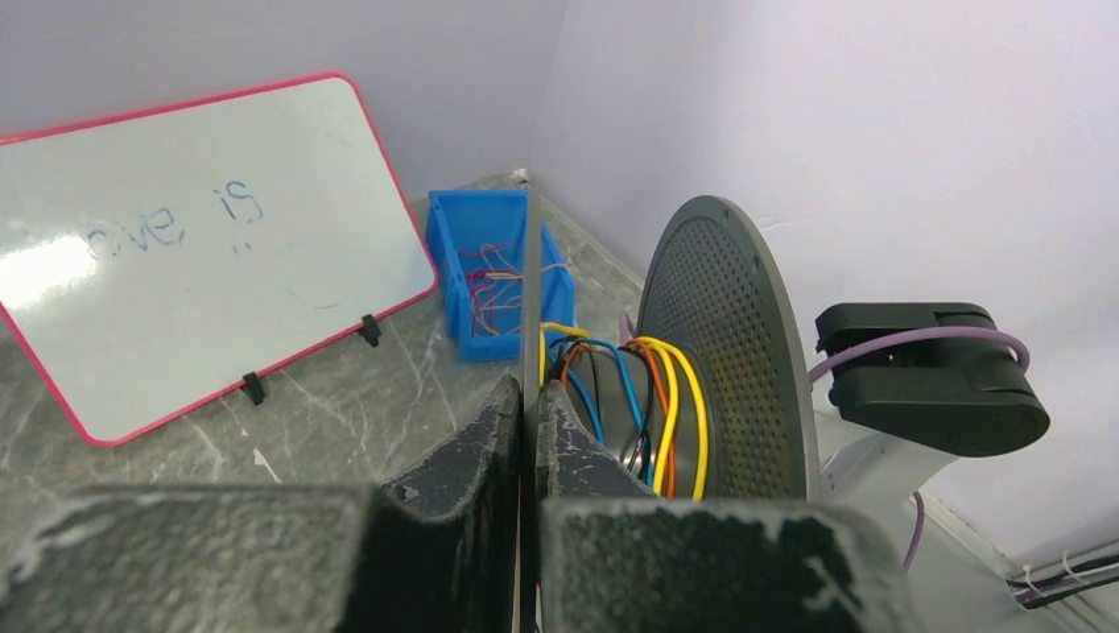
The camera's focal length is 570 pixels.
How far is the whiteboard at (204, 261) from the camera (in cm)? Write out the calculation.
True size ≈ 29.1 cm
Edges: (140, 112), (251, 371)
Size in pixels = √((251 - 140)² + (371 - 112)²) = 282 px
Distance = focal length × true size / size in pixels = 570 × 29.1 / 282 = 58.8 cm
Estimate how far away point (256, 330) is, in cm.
64.2
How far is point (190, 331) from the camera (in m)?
0.60
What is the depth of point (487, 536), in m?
0.07
